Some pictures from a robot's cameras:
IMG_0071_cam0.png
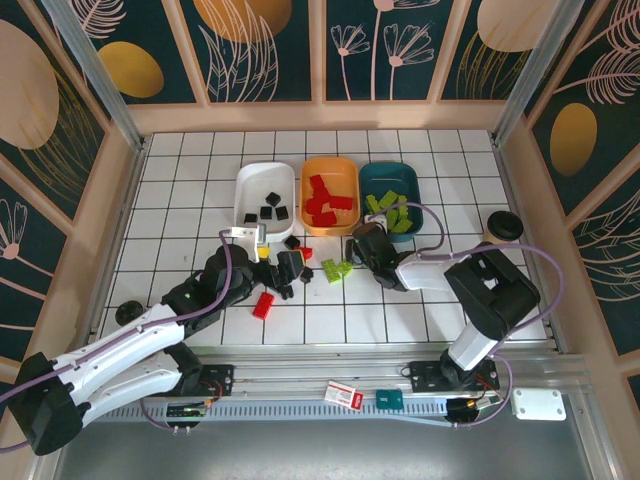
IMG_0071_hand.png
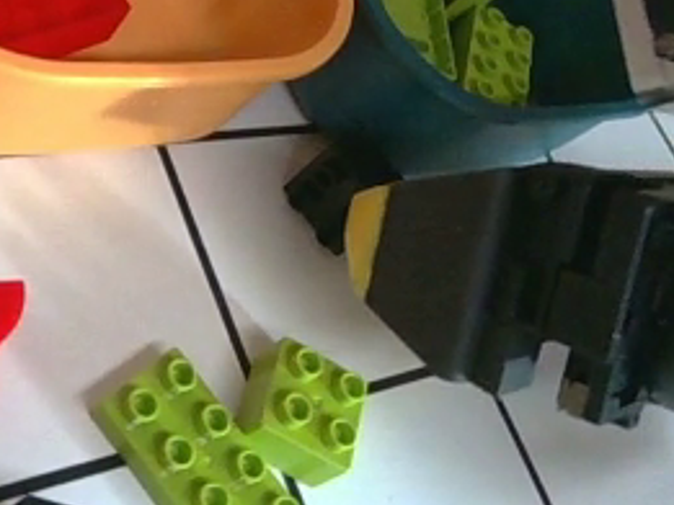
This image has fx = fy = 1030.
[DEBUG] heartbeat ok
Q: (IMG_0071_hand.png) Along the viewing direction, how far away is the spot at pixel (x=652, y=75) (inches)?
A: 10.9 in.
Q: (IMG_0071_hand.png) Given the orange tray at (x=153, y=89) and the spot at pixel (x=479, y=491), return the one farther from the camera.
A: The spot at pixel (x=479, y=491).
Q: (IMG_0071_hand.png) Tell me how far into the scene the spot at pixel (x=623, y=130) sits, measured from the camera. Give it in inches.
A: 20.4 in.
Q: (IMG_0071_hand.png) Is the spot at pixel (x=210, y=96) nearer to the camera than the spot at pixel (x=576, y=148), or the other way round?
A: The spot at pixel (x=210, y=96).
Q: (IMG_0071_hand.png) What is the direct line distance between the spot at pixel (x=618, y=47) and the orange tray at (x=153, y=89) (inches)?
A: 9.6 in.
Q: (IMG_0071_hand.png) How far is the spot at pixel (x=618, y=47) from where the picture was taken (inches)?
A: 17.5 in.
